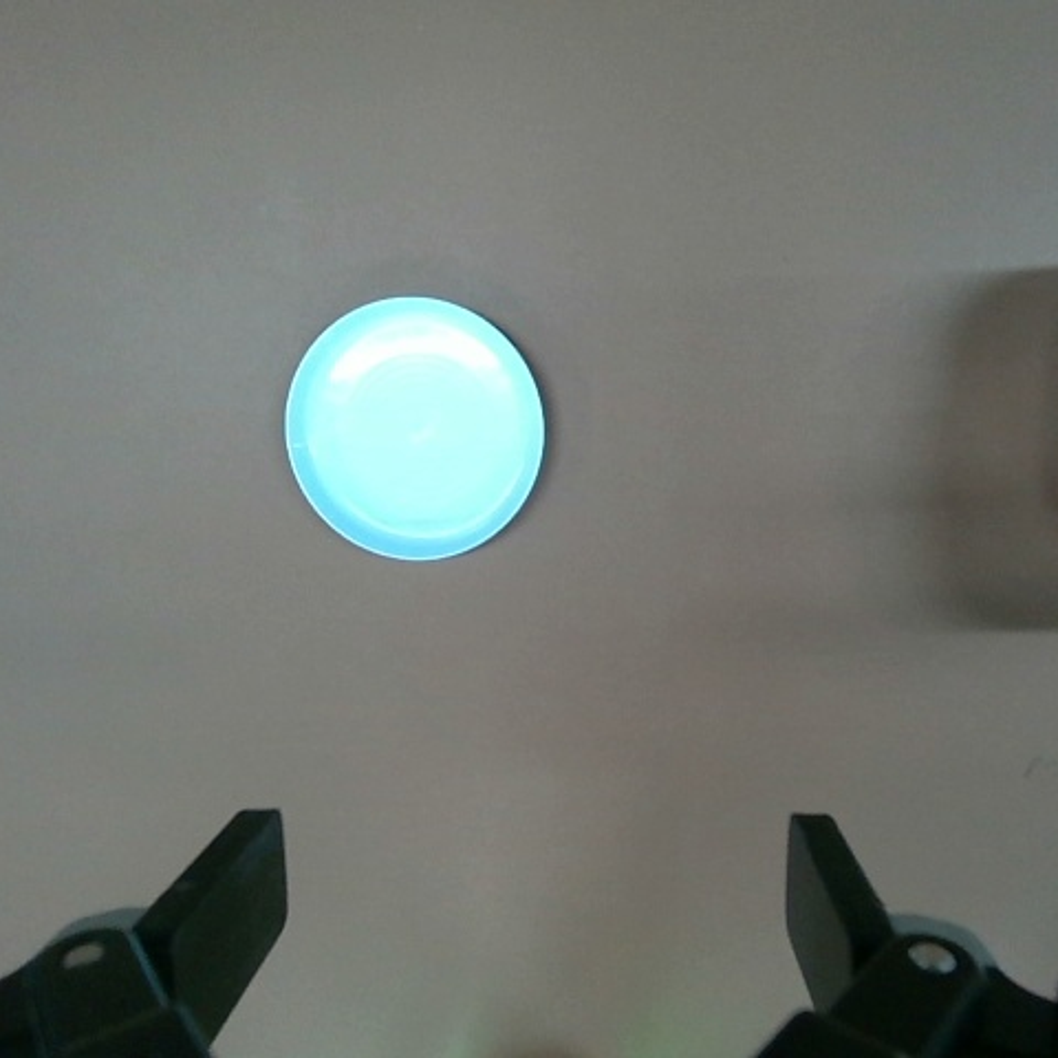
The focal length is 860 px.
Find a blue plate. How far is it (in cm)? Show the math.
Pixel: (413, 402)
Opposite edges: (415, 298), (415, 558)
Size in the image = 558 - 298 = 260 px
Real size ≈ 18.3 cm
Depth = focal length · real size / size in the image = 860 · 18.3 / 260 = 60.5 cm
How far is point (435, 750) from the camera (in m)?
0.66
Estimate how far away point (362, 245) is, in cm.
59.8
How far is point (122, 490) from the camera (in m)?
0.64
